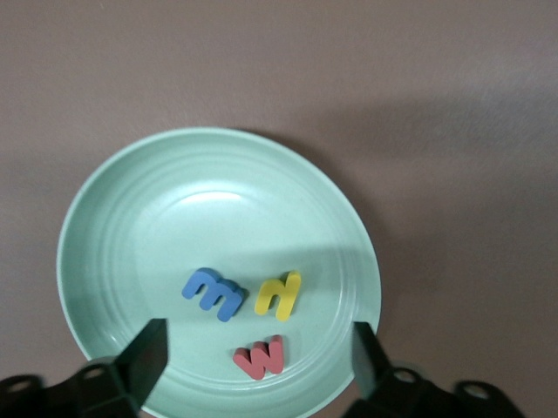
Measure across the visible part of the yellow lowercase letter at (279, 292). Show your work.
Actual span ≈ 2.3 cm
Endpoints: (260, 287), (296, 298)
Span in the image = √((296 - 260)² + (298 - 287)²) = 38 px
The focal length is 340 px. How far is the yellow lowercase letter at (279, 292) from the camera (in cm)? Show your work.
Distance from the camera = focal length × actual span / span in the image = 340 × 2.3 / 38 = 20.6 cm
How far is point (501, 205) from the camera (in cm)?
20.2
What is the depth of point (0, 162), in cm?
22.9
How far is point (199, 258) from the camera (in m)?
0.22
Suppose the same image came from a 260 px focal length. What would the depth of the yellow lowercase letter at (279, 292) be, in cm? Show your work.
Distance from the camera = focal length × actual span / span in the image = 260 × 2.3 / 38 = 15.7 cm
